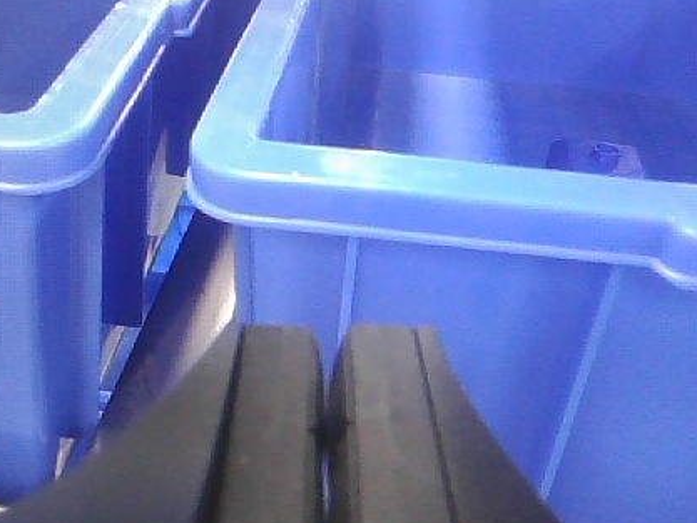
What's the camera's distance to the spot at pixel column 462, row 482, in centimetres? Approximately 8.6 centimetres.
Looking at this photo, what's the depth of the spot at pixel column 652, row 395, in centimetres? 25.0 centimetres.
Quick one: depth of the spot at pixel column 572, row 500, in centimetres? Looks like 28.2 centimetres.
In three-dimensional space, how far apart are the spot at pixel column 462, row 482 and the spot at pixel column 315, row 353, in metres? approx 0.035 metres
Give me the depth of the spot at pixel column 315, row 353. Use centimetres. It's 11.6 centimetres away.
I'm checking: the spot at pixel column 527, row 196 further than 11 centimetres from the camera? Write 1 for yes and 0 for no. 1
